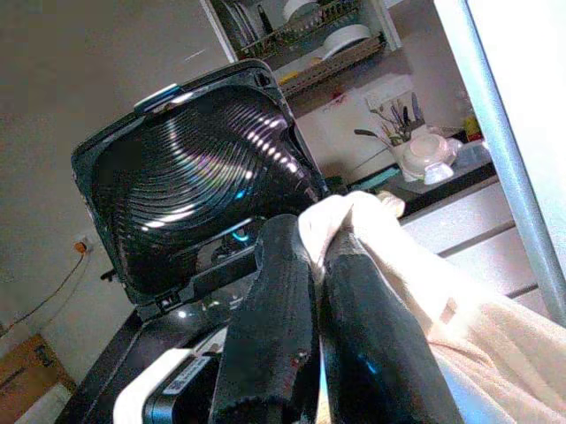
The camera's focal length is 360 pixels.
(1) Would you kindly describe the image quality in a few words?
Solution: Grainy, with harsh, uneven lighting
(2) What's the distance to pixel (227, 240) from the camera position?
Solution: approximately 72.8 centimetres
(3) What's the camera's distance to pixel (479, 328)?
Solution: approximately 10.5 centimetres
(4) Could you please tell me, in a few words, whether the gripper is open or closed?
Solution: Closed, pinching a cloth
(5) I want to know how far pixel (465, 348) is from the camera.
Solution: approximately 10.2 centimetres
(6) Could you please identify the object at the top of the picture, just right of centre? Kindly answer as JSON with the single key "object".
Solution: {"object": "dish rack"}
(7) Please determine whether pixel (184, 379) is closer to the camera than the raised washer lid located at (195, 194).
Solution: yes
